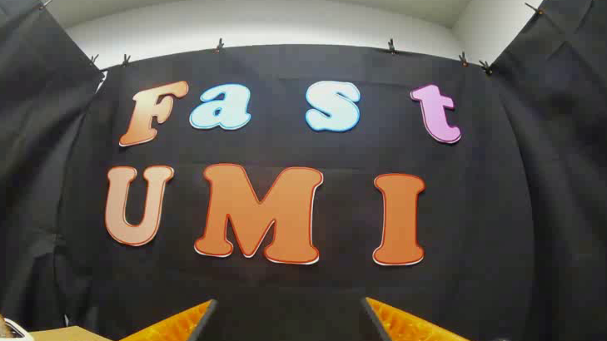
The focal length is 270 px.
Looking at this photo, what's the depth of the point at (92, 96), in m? Roughly 1.123 meters from the viewpoint.
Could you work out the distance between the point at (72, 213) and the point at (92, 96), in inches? Estimated: 29.5 inches.
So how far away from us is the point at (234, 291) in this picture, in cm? It's about 71.2 centimeters away.
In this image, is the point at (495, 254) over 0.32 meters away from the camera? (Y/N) Y.
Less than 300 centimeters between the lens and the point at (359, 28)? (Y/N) Y.
